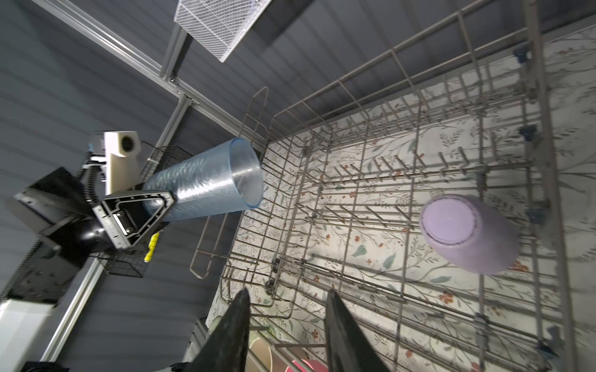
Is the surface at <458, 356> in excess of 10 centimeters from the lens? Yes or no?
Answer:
Yes.
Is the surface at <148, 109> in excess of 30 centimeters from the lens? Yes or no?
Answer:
Yes.
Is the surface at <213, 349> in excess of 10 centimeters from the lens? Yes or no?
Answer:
No.
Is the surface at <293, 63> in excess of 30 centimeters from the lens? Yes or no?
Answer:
Yes.
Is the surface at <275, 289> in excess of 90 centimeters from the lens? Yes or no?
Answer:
No.
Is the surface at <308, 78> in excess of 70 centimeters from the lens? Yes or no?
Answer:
No.
